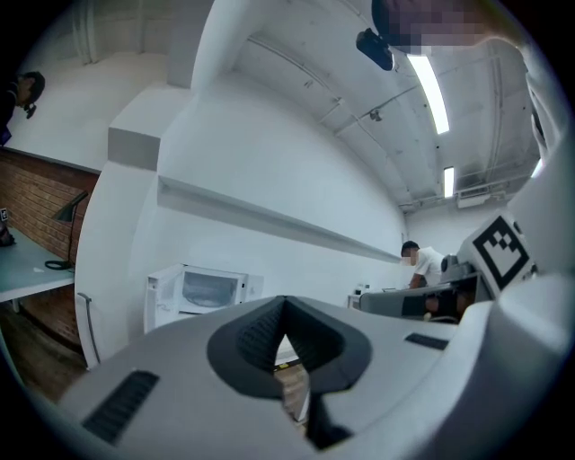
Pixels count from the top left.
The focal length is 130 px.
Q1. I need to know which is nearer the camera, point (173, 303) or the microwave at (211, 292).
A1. point (173, 303)

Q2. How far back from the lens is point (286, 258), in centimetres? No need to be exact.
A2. 120

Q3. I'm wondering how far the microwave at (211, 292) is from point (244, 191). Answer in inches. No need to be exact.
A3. 27

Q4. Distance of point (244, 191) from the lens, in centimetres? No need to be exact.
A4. 90

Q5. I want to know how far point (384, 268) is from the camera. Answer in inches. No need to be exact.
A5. 98

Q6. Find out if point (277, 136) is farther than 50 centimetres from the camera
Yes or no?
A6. yes

